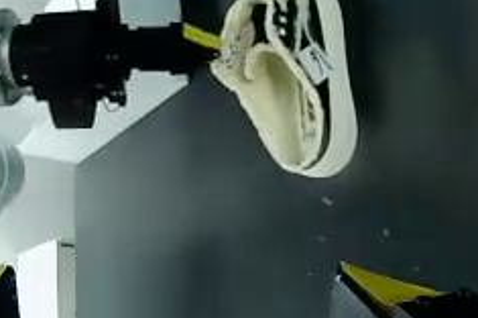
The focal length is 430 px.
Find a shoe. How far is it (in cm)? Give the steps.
Pixel: (281, 58)
Opposite edges: (217, 77), (344, 59)
Apparent size = √((344 - 217)² + (77 - 59)²) = 128 px
Actual size ≈ 12.2 cm
Distance from the camera = focal length · actual size / apparent size = 430 · 12.2 / 128 = 41.0 cm
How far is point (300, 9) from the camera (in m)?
0.383
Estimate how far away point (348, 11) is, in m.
0.417
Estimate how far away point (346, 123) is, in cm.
36.3
